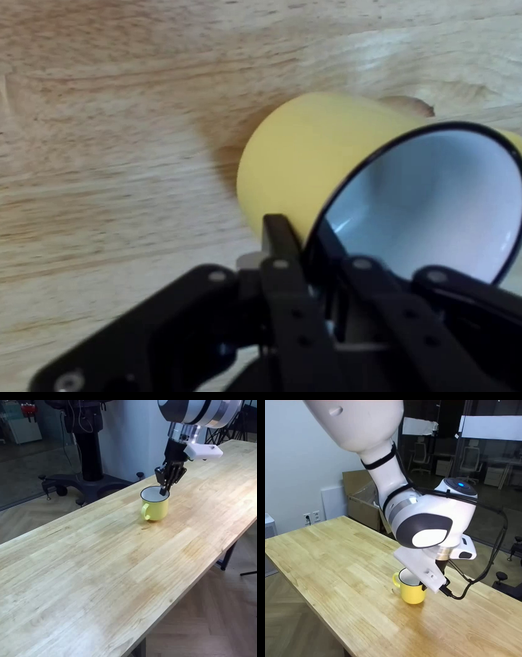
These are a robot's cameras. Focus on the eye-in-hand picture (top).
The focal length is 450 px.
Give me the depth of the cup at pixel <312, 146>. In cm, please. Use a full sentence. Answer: The cup at pixel <312, 146> has a depth from the camera of 17.8 cm.
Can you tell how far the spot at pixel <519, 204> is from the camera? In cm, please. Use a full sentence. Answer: The estimated depth of the spot at pixel <519, 204> from the camera is 18.1 cm.
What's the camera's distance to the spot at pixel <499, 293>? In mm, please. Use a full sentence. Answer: Along the camera's viewing axis, the spot at pixel <499, 293> is 120 mm out.
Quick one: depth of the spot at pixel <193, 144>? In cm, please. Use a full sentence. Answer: The spot at pixel <193, 144> sits 23.3 cm from the camera.
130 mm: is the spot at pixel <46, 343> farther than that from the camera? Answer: Yes
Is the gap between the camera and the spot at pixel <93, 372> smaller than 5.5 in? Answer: Yes
